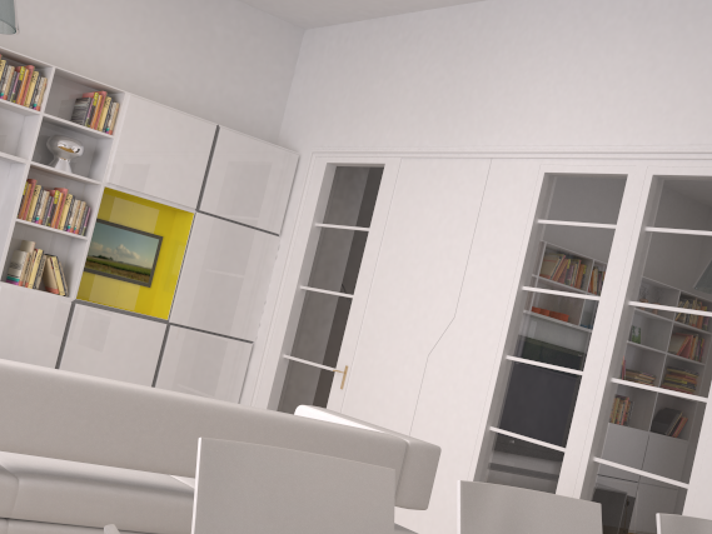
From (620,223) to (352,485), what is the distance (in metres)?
3.93

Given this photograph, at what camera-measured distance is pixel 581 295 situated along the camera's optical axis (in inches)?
236

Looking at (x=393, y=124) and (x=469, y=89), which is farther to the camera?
(x=393, y=124)

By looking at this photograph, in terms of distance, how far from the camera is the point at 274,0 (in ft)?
26.9

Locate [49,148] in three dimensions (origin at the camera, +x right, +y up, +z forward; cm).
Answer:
(-207, 80, 740)

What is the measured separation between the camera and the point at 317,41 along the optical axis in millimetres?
8624

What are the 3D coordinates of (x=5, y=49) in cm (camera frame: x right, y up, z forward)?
(-225, 140, 704)

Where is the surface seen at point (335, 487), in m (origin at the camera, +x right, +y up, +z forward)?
(-0.04, -0.44, 2.23)

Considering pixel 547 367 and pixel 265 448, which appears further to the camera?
pixel 547 367

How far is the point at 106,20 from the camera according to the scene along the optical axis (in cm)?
782

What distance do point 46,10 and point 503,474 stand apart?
4.36m

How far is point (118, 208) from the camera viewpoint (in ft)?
25.9

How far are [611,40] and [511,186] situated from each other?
1.00 m

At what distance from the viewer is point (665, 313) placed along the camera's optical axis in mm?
5566

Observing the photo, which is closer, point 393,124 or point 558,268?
point 558,268

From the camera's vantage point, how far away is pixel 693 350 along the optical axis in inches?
212

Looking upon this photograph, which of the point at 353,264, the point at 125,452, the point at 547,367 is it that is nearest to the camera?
the point at 125,452

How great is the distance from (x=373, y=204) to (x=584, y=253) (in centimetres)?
332

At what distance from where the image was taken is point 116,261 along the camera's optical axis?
7918mm

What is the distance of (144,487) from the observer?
3.72 meters

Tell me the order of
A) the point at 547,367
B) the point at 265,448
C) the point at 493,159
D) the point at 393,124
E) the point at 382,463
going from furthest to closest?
the point at 393,124, the point at 493,159, the point at 547,367, the point at 382,463, the point at 265,448

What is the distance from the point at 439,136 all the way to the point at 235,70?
206 centimetres

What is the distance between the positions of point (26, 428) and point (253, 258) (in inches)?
194
